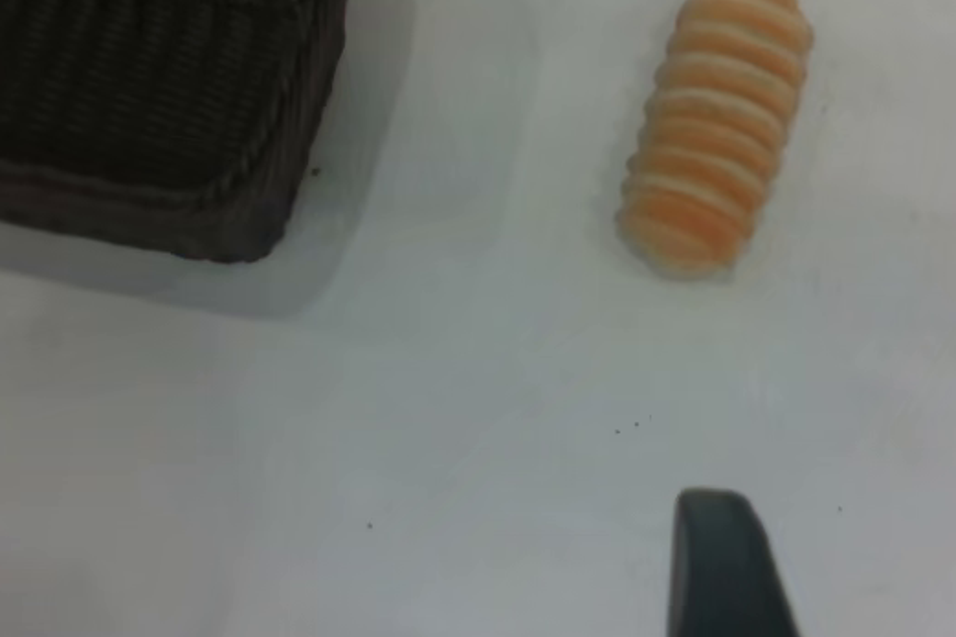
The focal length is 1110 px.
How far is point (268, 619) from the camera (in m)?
0.460
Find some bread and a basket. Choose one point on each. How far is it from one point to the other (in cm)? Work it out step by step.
Bread: pixel (718, 122), depth ≈ 48.0 cm
Basket: pixel (147, 46), depth ≈ 56.6 cm
Offset across the image ≈ 27.5 cm
Depth offset = 56.6 - 48.0 = 8.6 cm
Straight-line distance = √(offset across the image² + depth offset²) = √(27.5² + 8.6²) = 28.8 cm
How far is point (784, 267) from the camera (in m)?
0.497
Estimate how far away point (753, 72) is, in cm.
49.1
